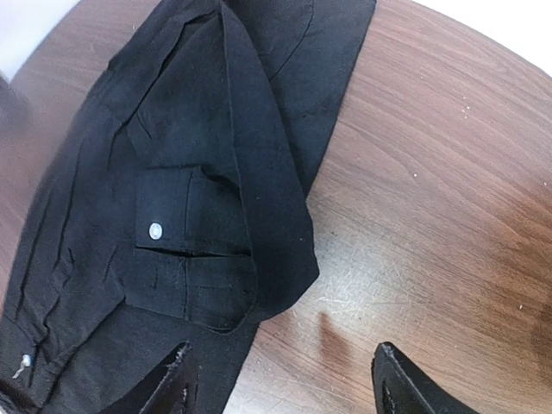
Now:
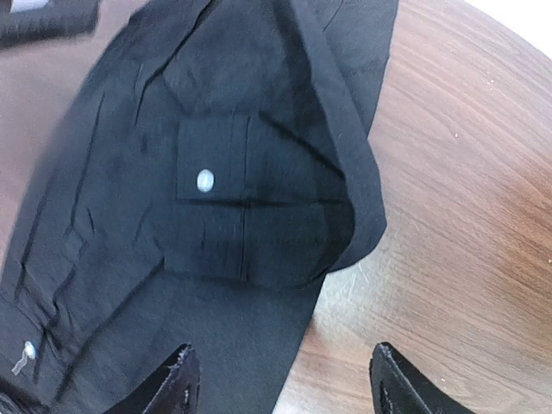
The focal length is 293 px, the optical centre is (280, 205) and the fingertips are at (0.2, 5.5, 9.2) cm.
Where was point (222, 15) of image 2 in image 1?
[179, 66]
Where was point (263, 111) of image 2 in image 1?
[208, 164]
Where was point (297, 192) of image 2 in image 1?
[232, 244]
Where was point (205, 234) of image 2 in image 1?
[157, 277]
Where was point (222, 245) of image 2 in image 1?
[169, 288]
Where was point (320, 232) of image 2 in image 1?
[249, 282]
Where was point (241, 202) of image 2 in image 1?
[183, 251]
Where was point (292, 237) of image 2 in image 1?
[225, 285]
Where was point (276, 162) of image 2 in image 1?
[213, 216]
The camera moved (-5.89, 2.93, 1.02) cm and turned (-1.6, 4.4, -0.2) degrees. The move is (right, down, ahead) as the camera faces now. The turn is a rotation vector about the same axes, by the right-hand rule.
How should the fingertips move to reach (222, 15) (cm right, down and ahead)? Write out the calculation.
Same point in image 1: (179, 66)
Lens distortion: too large to triangulate
Depth ≈ 21.0 cm
Right of the camera ≈ -4.9 cm
Down from the camera ≈ -16.1 cm
Offset = (right, down, depth) − fingertips = (-4.9, -16.1, 21.0) − (0.2, 5.5, 9.2) = (-5.1, -21.6, 11.8) cm
Between the fingers? no
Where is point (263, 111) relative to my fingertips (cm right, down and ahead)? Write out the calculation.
Same point in image 1: (208, 164)
Lens distortion: small
Without the rotation = (208, 164) rotated by (1.6, -4.4, 0.2) degrees = (183, 154)
Parallax in x = 183 − 263 = -80 px
Pixels from centre = 183 − 280 = -97 px
Depth = (focal length × move right − pixels from centre × move ahead) / parallax = (293 × (-5.89) − (-97) × 1.02) / (-80) = (-1725.77 − (-98.94)) / (-80) = -1626.83 / (-80) = 20.3 cm
Right of the camera ≈ -1.2 cm
Down from the camera ≈ -6.8 cm
Offset = (right, down, depth) − fingertips = (-1.2, -6.8, 20.3) − (0.2, 5.5, 9.2) = (-1.4, -12.3, 11.1) cm
Between the fingers? no
